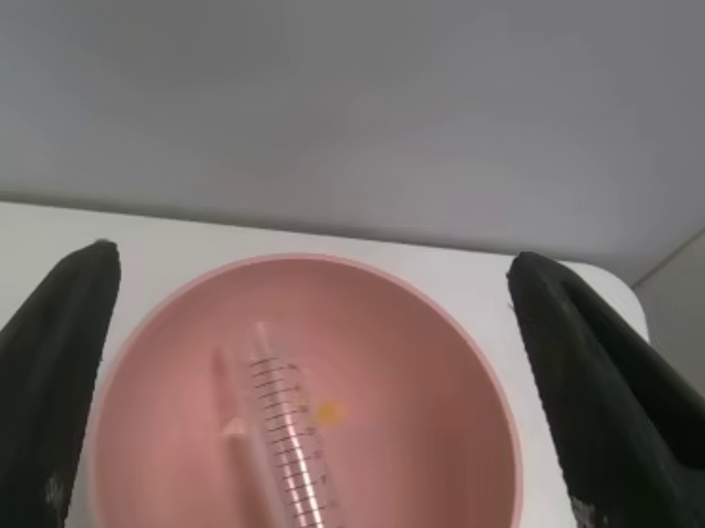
Where along the depth axis is point (561, 148), counting from the camera? I need it in centimeters.
Answer: ~28.3 centimeters
Give the depth of point (190, 224) relative to the camera. I need it in centimeters.
Answer: ~32.5 centimeters
is point (596, 144) behind point (459, 500) depth-wise
Write 1 for yes and 0 for no.
Answer: 1
Depth reading at point (273, 443)? I need it in centimeters.
Answer: ~26.4 centimeters
